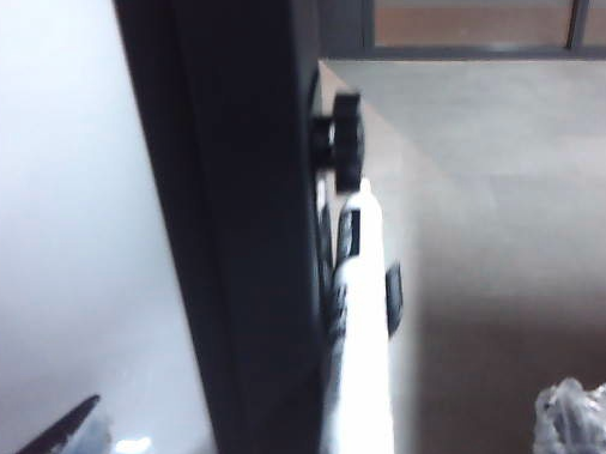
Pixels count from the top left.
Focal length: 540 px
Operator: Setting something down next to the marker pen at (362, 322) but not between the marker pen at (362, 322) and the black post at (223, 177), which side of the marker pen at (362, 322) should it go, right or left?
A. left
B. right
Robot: B. right
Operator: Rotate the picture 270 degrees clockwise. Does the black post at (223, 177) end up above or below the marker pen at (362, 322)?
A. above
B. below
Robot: B. below
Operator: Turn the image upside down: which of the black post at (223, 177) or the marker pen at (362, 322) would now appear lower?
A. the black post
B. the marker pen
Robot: A. the black post
